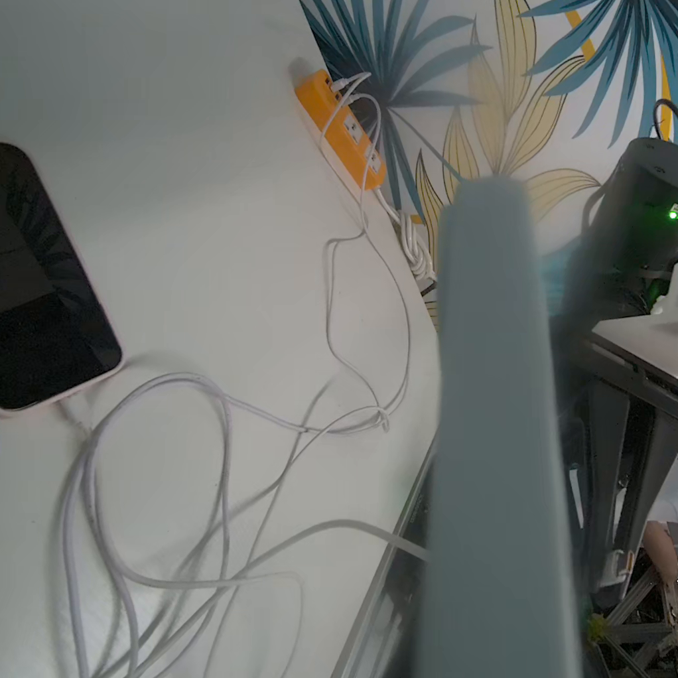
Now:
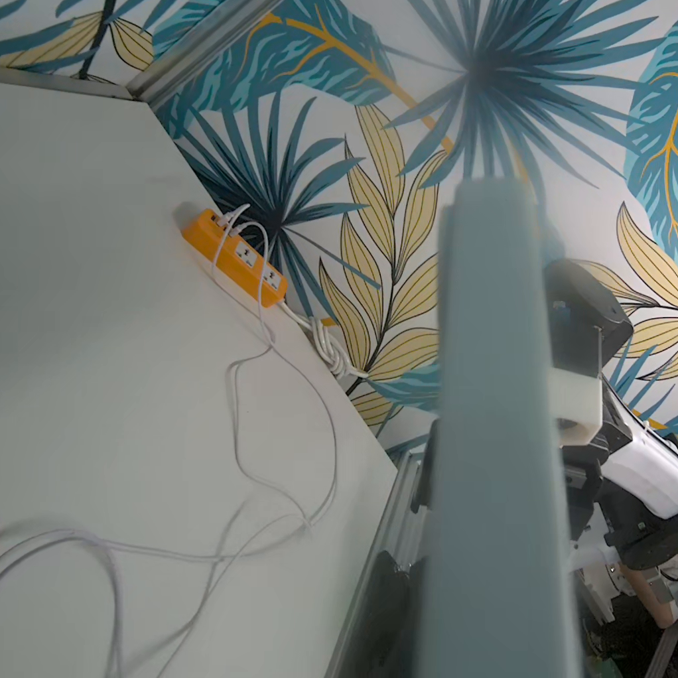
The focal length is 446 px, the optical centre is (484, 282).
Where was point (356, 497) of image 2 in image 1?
[422, 398]
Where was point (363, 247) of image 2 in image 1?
[468, 148]
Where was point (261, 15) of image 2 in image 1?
out of view
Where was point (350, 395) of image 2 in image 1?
[424, 297]
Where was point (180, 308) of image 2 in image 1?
[289, 170]
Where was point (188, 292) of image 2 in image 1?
[297, 156]
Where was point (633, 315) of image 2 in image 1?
out of view
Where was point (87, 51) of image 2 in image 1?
out of view
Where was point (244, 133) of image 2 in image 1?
out of view
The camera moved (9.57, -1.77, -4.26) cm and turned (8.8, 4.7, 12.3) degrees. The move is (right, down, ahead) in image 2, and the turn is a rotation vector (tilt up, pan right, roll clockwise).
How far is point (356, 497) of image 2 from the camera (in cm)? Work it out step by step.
In image 1: (422, 398)
Lens distortion: small, but non-square pixels can throw off triangulation
Depth ≈ 68.4 cm
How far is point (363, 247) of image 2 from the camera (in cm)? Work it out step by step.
In image 1: (468, 148)
Lens distortion: small, but non-square pixels can throw off triangulation
Depth ≈ 78.1 cm
